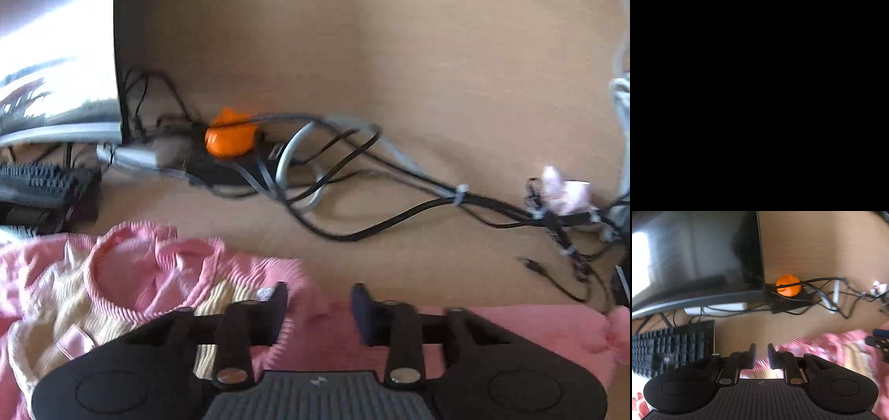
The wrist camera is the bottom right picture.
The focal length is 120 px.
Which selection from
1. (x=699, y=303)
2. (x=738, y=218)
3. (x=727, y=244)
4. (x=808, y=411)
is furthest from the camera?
(x=699, y=303)

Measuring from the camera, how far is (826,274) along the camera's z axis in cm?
26.9

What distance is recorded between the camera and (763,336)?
0.764 feet

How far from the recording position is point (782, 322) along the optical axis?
0.251 metres

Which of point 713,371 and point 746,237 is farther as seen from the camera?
point 746,237

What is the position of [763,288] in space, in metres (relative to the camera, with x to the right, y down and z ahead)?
(0.005, -0.040, 0.166)

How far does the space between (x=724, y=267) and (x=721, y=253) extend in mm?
19

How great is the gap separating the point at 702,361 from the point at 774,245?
0.255 meters

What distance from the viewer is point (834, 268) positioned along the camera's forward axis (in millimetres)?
254

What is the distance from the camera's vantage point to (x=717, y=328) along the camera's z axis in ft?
0.836

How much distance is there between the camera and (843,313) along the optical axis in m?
0.247

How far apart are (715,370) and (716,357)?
17 mm

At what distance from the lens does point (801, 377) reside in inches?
2.47

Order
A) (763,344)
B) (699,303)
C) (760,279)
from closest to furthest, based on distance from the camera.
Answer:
(760,279) → (699,303) → (763,344)

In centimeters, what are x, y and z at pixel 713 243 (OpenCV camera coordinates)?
(-5.9, -9.4, 12.5)

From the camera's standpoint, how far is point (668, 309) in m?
0.189

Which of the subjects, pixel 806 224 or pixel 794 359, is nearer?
pixel 794 359

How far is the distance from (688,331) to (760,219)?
265mm

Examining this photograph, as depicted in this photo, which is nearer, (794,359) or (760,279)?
(794,359)

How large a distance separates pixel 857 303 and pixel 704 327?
392mm

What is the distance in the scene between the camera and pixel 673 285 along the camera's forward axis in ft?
0.528

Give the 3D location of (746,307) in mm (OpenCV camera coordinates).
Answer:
(-31, -23, 287)

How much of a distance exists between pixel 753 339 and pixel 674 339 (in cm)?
16.1
